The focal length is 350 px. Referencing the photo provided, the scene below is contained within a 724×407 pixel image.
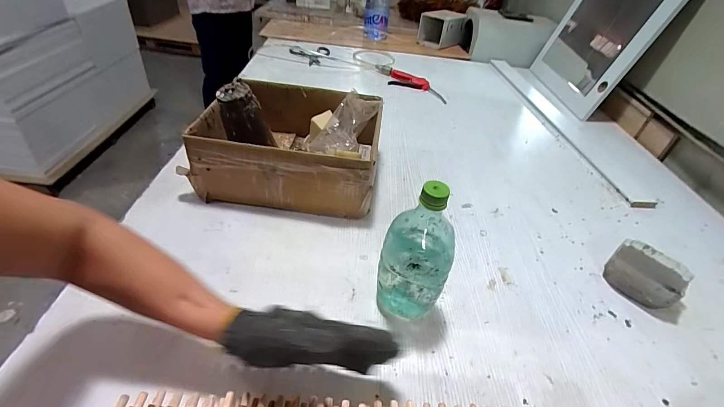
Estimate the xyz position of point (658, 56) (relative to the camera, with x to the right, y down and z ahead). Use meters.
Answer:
(0.864, -0.428, 1.012)

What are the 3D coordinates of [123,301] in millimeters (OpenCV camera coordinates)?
(-246, 101, 360)

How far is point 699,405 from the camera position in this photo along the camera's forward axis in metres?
0.44

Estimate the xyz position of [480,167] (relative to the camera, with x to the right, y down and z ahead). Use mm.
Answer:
(275, -85, 812)

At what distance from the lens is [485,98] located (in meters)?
1.11

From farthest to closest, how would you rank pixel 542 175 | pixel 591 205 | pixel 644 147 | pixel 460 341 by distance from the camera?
pixel 644 147 → pixel 542 175 → pixel 591 205 → pixel 460 341

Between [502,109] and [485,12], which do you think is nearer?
[502,109]

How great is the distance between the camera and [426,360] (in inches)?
17.48

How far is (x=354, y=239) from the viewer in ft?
1.94

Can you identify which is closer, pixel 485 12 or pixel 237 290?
pixel 237 290

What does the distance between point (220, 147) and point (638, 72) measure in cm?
121.2

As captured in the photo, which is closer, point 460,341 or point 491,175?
point 460,341

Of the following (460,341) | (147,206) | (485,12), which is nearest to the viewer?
(460,341)

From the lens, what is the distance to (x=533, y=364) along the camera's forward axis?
454mm

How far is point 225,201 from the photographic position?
2.080 feet

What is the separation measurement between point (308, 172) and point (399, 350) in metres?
0.32

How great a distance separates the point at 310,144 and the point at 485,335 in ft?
1.62

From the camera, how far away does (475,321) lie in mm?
498

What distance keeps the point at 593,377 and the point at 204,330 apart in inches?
18.86

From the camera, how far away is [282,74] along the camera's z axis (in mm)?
1211

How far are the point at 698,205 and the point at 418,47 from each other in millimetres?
1145

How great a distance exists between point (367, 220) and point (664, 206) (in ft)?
2.19

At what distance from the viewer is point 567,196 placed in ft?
2.47
